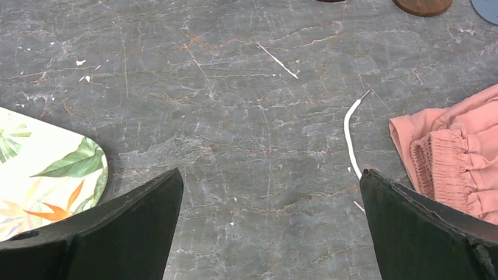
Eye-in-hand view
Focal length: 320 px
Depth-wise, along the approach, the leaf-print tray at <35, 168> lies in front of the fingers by 0.097 meters.
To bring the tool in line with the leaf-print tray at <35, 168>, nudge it left.
